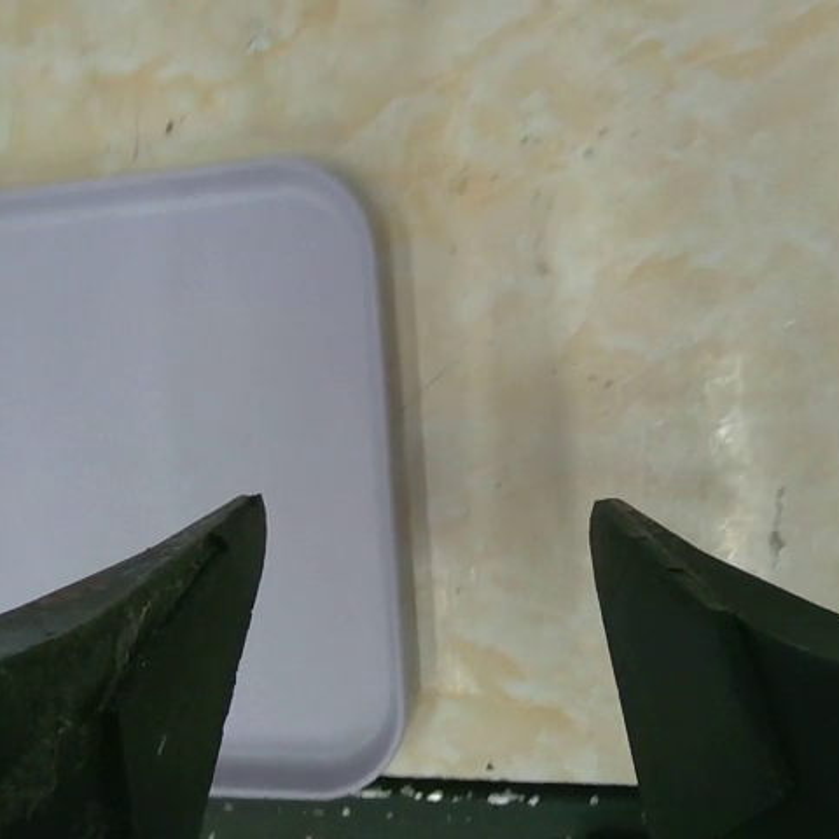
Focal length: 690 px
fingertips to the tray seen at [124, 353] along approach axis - 103 millimetres.
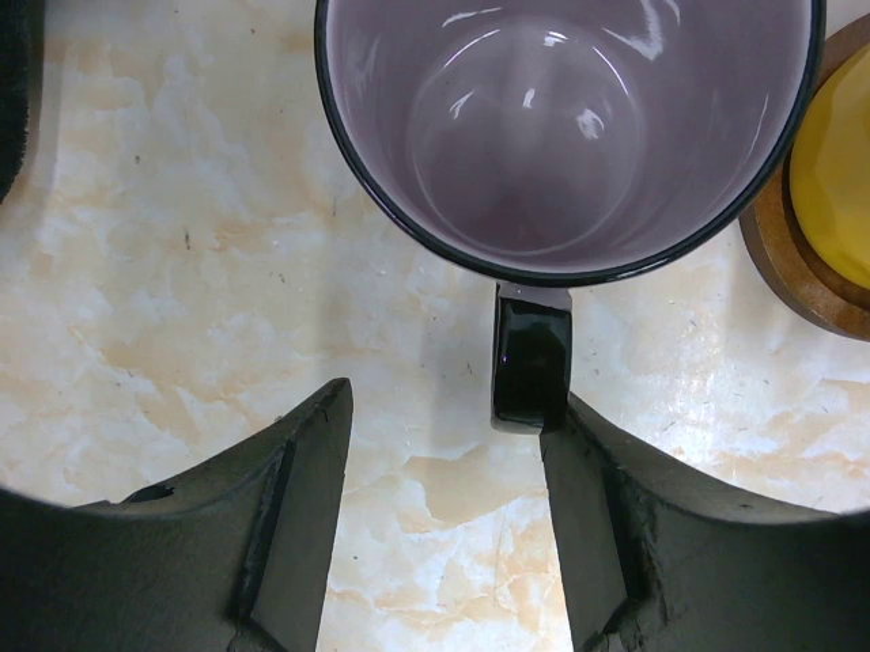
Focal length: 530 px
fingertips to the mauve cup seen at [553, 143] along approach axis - 78 millimetres.
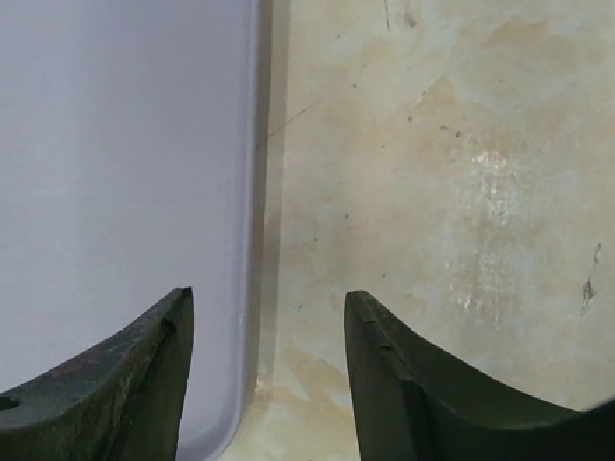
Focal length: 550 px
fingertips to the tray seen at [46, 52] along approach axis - 112 millimetres.
